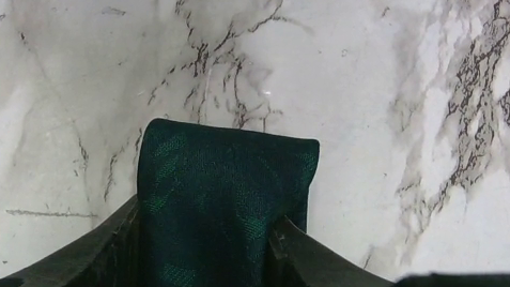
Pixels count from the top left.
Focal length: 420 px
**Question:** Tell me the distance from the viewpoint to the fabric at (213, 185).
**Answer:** ~128mm.

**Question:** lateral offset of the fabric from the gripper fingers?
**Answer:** Right 4mm.

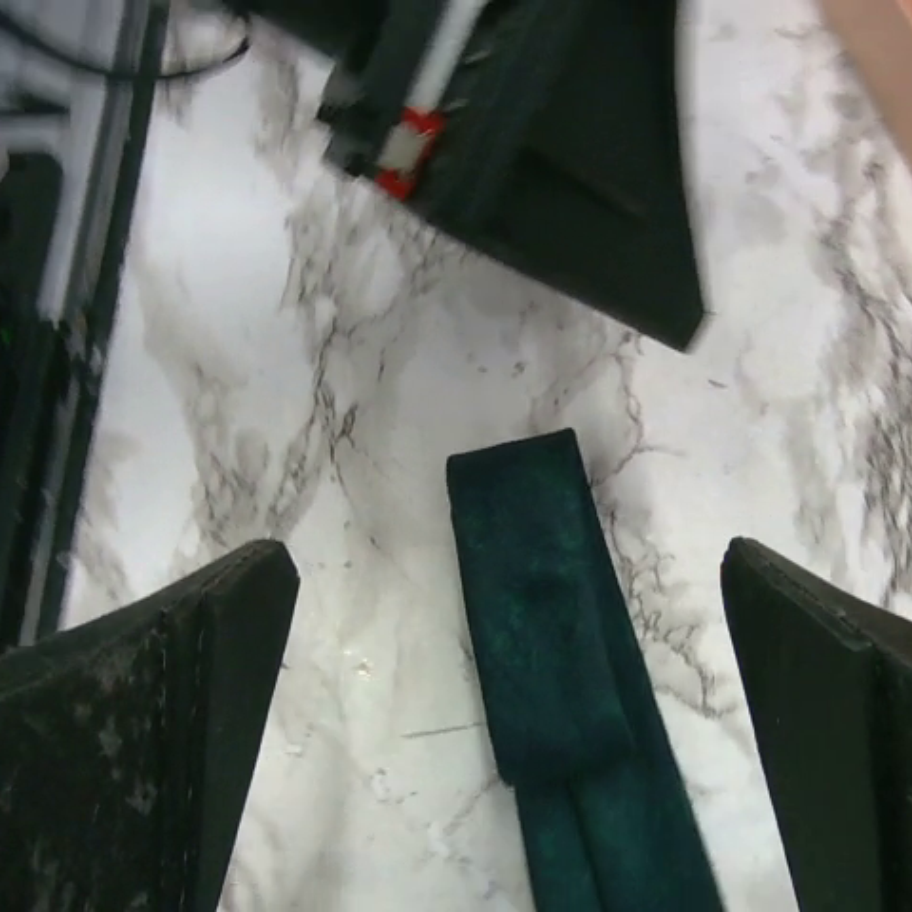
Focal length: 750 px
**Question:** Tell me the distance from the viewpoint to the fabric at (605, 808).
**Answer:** ~223mm.

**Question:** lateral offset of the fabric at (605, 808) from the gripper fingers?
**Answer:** Right 28mm.

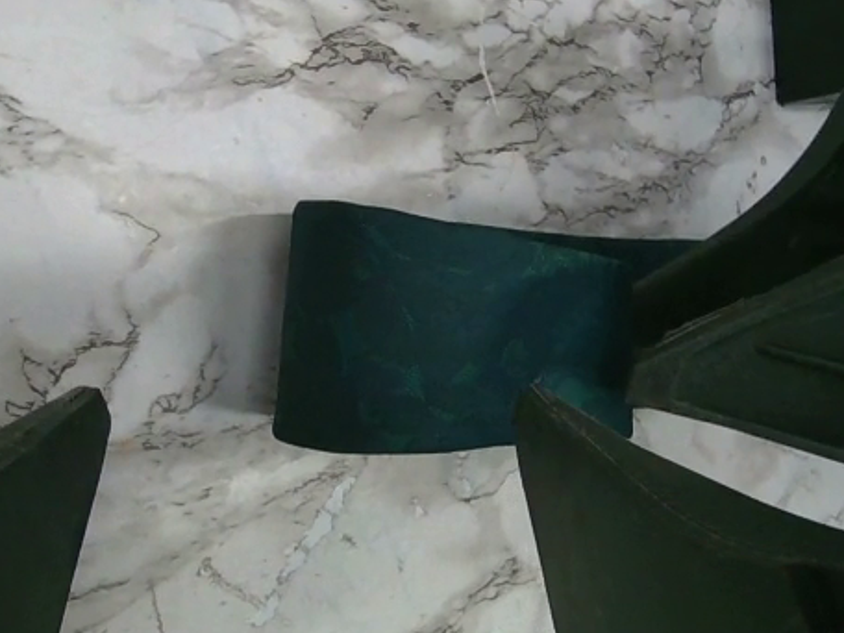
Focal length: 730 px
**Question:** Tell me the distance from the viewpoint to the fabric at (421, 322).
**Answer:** ~185mm.

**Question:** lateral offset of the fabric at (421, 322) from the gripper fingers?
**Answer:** Right 27mm.

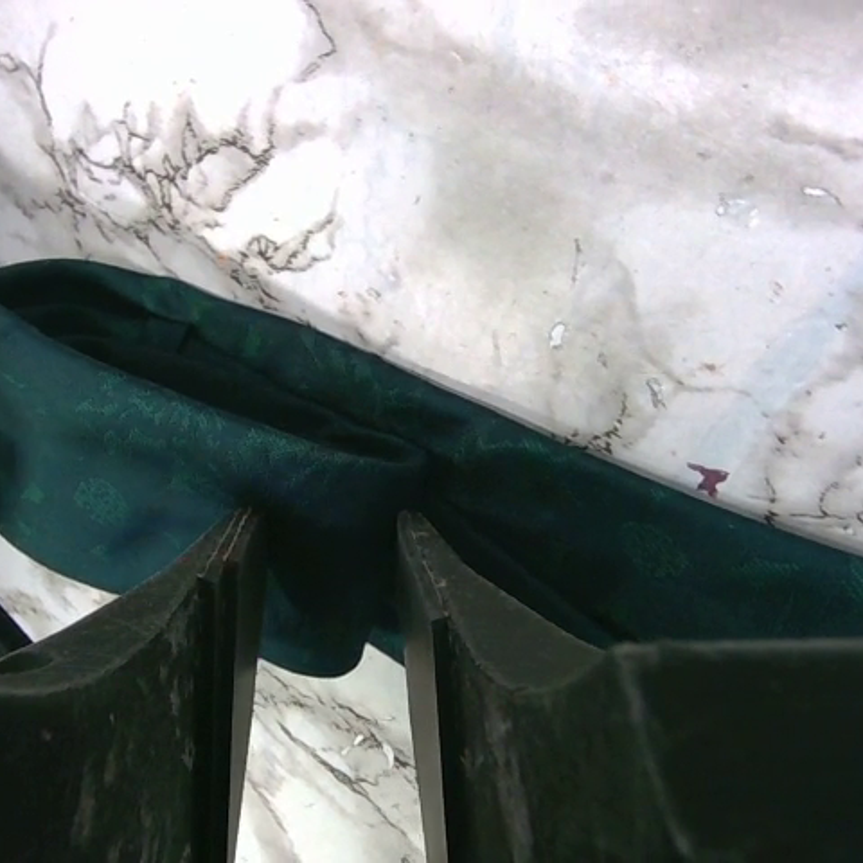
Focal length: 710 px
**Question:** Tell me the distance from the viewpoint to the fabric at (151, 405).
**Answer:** ~150mm.

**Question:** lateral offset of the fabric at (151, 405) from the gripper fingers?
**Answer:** Left 37mm.

